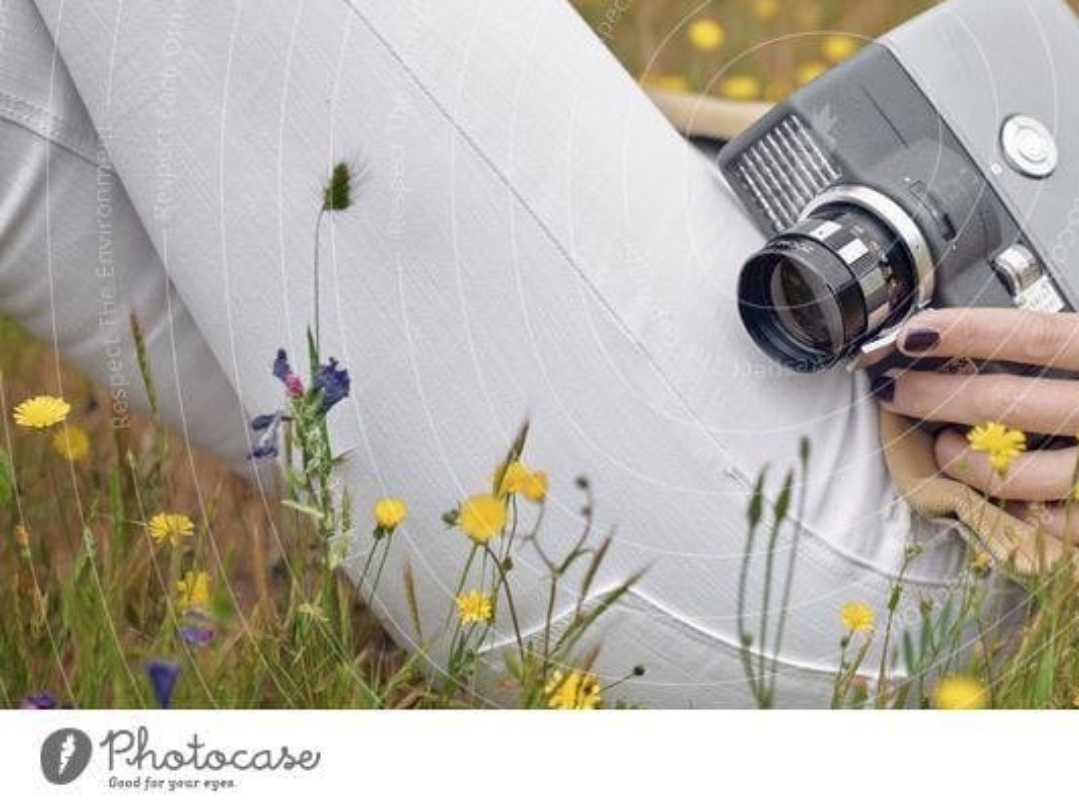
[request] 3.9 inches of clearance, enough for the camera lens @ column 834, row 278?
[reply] yes
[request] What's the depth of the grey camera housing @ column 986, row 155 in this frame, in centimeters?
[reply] 96.4 centimeters
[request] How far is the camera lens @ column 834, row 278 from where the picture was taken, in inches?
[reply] 35.8 inches
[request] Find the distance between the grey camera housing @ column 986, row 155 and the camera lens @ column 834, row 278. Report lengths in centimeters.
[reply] 8.5 centimeters
